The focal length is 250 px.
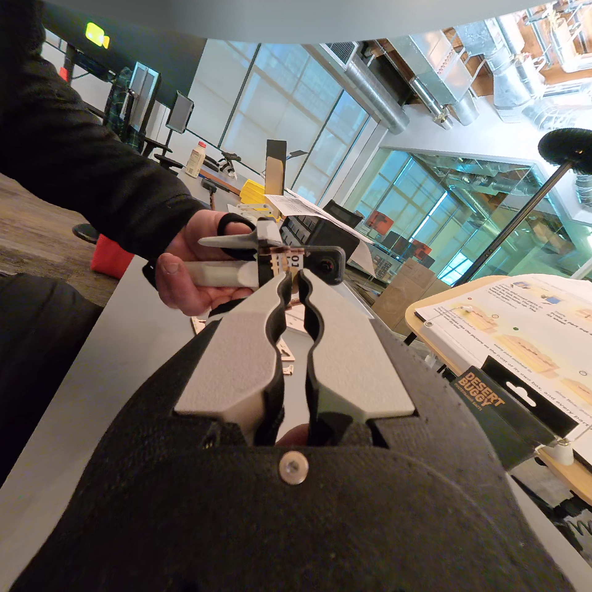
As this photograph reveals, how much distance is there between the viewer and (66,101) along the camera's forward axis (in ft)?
0.765

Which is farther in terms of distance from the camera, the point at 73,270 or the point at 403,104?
the point at 403,104

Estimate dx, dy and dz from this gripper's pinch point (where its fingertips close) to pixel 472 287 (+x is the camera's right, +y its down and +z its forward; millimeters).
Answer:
(335, -1, 320)

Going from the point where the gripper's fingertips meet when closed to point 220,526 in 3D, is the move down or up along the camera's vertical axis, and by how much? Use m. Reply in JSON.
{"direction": "down", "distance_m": 0.054}

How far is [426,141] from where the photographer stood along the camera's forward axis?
391.4 centimetres

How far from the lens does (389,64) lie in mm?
3963

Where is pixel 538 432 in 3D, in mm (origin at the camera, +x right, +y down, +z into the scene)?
(234, 132, 240)

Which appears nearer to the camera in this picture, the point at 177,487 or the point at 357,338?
the point at 177,487

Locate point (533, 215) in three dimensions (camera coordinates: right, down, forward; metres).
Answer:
(3.483, -1.179, 3.646)

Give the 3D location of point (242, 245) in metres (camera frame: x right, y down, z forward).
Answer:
(-0.039, -0.037, 0.183)

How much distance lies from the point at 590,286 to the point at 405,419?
23.27 inches

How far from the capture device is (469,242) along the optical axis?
4.879m

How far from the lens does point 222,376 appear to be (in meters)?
0.072

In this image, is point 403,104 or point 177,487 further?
point 403,104

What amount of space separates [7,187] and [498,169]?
5438 mm

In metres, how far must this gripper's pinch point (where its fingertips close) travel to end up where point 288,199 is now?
0.752

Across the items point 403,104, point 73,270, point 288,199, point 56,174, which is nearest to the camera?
point 56,174

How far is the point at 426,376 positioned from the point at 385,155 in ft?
19.289

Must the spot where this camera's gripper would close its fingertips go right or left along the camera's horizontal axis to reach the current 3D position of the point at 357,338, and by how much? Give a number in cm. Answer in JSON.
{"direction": "right", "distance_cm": 2.1}

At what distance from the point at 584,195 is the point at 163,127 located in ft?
18.005

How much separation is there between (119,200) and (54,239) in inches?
66.63

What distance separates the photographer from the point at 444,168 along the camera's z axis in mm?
4749

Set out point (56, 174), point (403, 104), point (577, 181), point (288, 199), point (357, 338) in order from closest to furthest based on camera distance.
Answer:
point (357, 338) < point (56, 174) < point (288, 199) < point (577, 181) < point (403, 104)

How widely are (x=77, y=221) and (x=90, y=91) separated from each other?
305.5 centimetres

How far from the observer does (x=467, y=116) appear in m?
3.273

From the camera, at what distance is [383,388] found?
0.228 feet

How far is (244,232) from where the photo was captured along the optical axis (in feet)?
0.675
